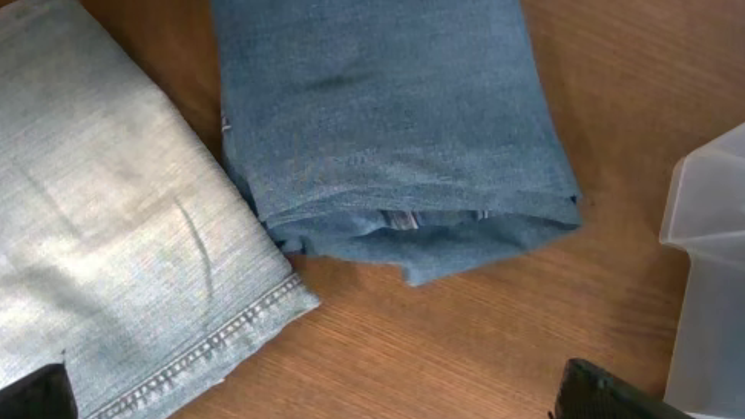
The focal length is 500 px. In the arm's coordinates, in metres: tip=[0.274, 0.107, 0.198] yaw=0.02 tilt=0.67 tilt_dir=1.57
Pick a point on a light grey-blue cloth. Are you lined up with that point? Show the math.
Light grey-blue cloth: pixel (106, 266)
Spot straight below the gripper: (314, 342)
Error right in the picture ≈ -0.111 m
Error up in the picture ≈ 0.041 m
Picture right, in the arm's axes = (cos(yaw), sin(yaw)) = (cos(0.02), sin(0.02)) = (1.000, 0.020)
Picture up, in the arm's axes = (-sin(yaw), cos(yaw)) = (-0.020, 1.000)
Move = error right × picture right + error up × picture up = -0.111 × (1.000, 0.020) + 0.041 × (-0.020, 1.000) = (-0.112, 0.039) m
Goal = tip + move = (0.274, 0.107) + (-0.112, 0.039) = (0.162, 0.146) m
Length of the move = √((-0.112)² + 0.039²) = 0.119 m
Lined up (within 0.02 m)? 0.119 ≥ 0.02, so no
